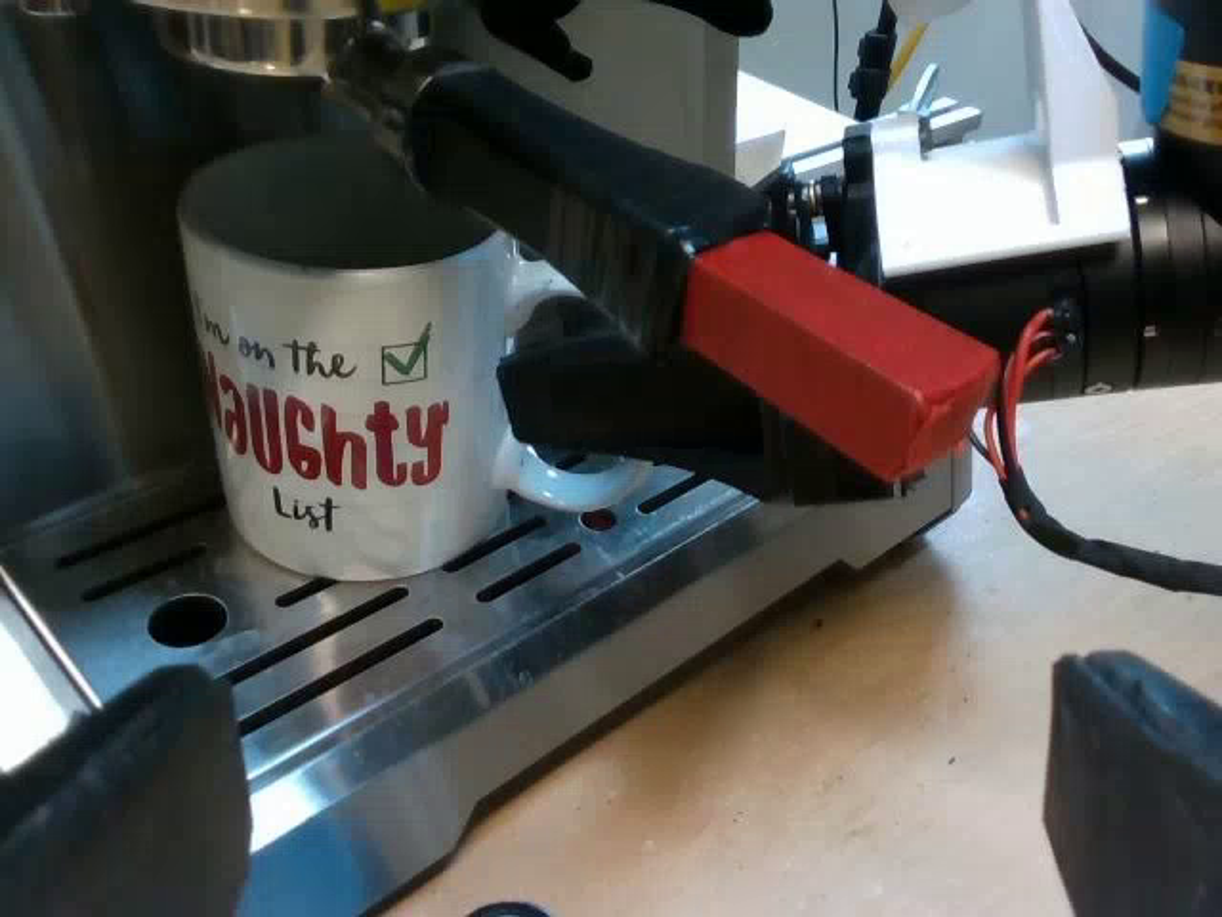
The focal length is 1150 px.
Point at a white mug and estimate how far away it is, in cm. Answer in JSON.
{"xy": [358, 304], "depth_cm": 26.1}
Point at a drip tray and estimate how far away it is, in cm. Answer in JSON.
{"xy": [396, 698], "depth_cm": 28.6}
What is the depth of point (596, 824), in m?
0.33
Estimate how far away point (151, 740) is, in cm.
9.9
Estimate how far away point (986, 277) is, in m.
0.24
